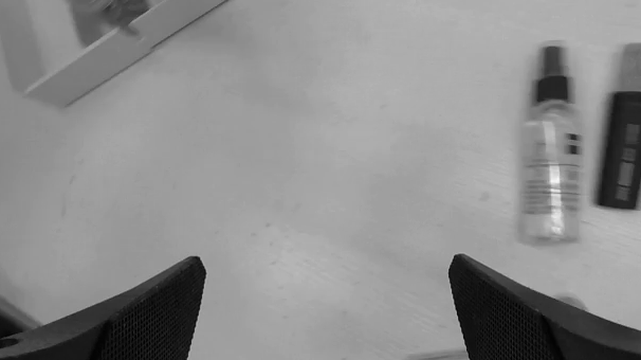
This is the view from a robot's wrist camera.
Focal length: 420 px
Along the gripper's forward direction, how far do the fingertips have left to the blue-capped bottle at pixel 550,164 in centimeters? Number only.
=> 10.7
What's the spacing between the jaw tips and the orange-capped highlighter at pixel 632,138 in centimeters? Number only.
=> 22.7
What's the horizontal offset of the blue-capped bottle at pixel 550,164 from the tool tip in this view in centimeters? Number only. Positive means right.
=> 14.0
